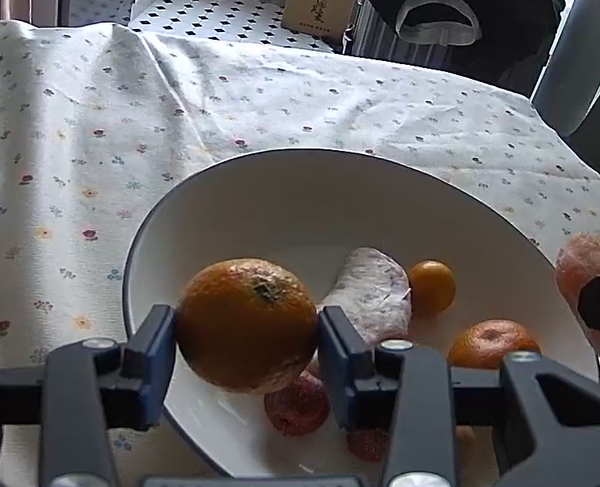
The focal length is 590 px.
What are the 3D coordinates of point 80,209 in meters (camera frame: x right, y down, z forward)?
(-0.111, -0.016, 0.280)

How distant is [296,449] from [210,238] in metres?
0.101

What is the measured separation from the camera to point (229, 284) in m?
0.143

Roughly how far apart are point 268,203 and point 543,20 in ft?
3.473

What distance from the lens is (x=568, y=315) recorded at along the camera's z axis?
25.9 cm

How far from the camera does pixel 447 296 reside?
0.883 feet

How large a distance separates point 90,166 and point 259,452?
0.618 feet

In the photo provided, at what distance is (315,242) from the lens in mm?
289

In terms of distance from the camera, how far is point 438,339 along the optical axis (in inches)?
10.48

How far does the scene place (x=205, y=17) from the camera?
2301 millimetres

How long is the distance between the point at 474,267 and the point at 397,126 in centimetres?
17.2

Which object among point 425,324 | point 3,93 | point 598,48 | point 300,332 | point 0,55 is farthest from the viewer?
point 598,48

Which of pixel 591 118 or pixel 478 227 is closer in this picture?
pixel 478 227

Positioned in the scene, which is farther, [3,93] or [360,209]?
[3,93]

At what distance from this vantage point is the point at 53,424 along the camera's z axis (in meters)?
0.073

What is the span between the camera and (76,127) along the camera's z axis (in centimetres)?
33.1

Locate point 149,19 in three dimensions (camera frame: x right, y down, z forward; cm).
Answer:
(-60.4, -90.1, 216.7)

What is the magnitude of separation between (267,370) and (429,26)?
3.759ft

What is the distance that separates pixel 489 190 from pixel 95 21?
171.0 cm

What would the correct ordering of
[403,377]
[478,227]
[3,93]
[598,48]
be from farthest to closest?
[598,48] > [3,93] > [478,227] > [403,377]

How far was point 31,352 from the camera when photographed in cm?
20.7

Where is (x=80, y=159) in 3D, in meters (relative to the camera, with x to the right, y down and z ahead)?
(-0.123, -0.046, 0.308)

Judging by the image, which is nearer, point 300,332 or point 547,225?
point 300,332
